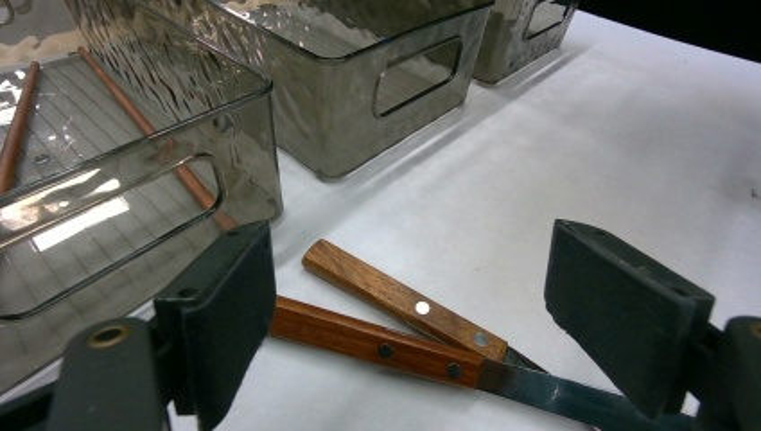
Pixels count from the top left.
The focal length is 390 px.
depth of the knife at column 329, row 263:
7.1 in
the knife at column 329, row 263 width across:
0.6 in
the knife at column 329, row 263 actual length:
4.1 in
